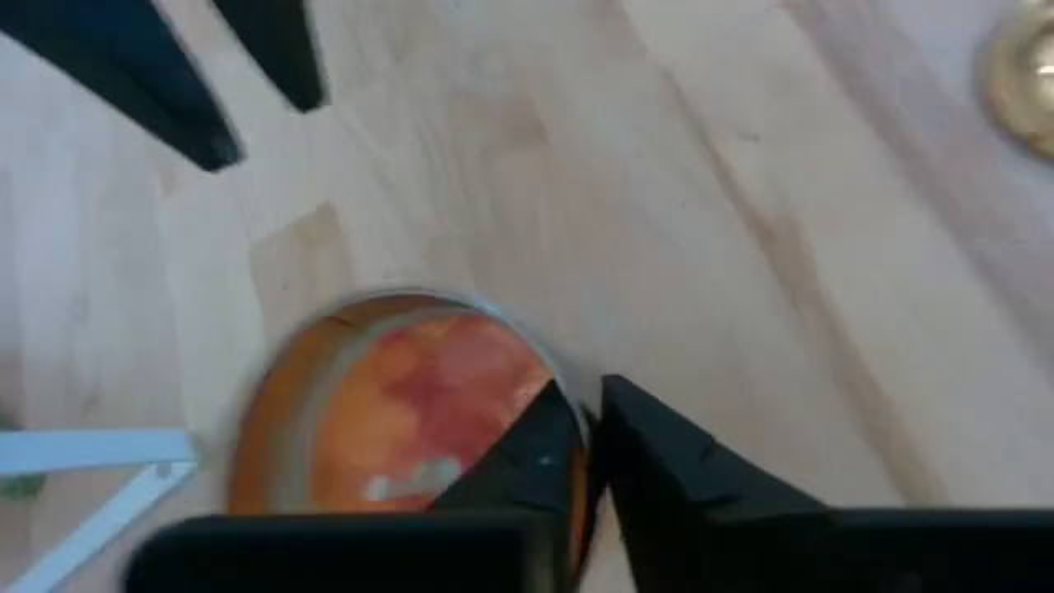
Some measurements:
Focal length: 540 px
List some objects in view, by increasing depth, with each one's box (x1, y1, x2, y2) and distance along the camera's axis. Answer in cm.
white plastic strip: [0, 430, 194, 476]; 18.5 cm
white plastic strip: [7, 461, 198, 593]; 22.0 cm

